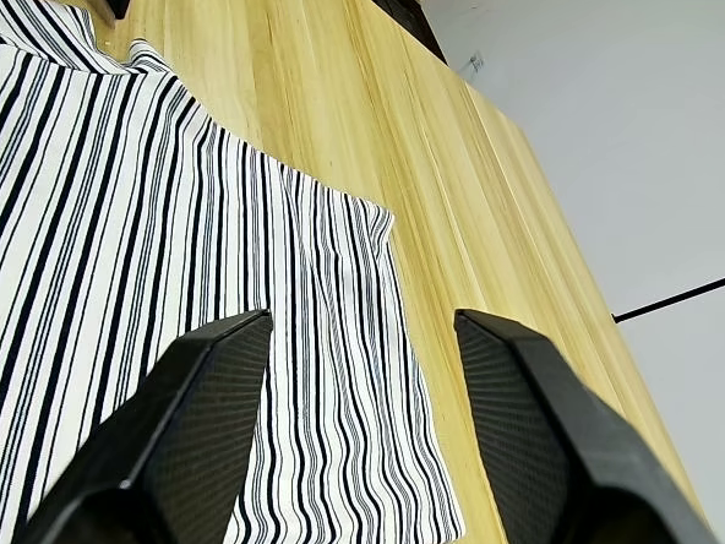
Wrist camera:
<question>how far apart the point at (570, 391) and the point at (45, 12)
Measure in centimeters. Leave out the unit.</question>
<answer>35.6</answer>
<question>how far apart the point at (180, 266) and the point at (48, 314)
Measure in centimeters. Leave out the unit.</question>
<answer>6.7</answer>
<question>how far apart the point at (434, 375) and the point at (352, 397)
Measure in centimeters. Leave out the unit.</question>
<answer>9.8</answer>
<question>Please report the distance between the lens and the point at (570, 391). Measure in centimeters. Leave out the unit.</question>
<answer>6.1</answer>
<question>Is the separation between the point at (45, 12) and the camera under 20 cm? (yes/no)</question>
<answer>no</answer>
